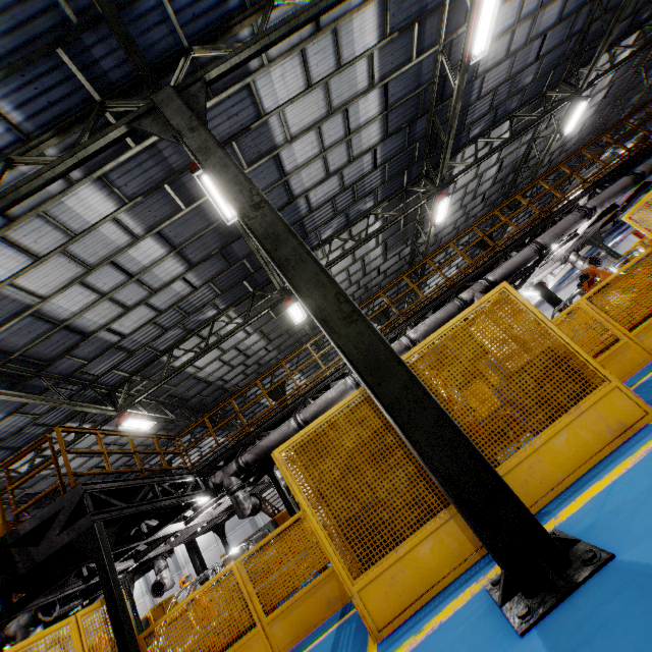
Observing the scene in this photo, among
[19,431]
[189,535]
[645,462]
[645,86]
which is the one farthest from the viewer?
[645,86]

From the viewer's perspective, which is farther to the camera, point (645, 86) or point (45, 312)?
point (645, 86)

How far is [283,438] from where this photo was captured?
923 centimetres

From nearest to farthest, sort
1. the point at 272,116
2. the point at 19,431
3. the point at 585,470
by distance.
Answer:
the point at 585,470, the point at 272,116, the point at 19,431

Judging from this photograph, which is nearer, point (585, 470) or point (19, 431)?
point (585, 470)

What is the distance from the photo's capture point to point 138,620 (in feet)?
39.6

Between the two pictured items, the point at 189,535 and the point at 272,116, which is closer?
the point at 272,116

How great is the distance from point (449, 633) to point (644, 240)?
79.4 feet

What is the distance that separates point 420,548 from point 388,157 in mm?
11875

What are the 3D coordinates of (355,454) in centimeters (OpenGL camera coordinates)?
(37, -164, -414)

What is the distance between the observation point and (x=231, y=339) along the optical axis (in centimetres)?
1497

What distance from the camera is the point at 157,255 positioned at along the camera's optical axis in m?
9.30

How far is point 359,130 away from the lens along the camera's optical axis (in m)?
10.0

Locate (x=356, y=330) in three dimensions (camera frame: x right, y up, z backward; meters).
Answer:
(0.31, -0.05, -3.36)

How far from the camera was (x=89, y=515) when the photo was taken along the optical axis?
19.2ft

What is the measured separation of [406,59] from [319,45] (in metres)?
3.08

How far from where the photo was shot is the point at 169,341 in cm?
1252

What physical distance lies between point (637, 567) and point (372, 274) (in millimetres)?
16843

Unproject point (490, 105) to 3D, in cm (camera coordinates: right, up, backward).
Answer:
(651, 872, -1289)

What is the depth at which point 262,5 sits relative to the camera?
20.5 feet

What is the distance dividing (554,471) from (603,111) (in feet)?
84.7

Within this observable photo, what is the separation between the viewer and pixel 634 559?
2.11 metres

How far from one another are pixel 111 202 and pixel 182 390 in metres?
10.5
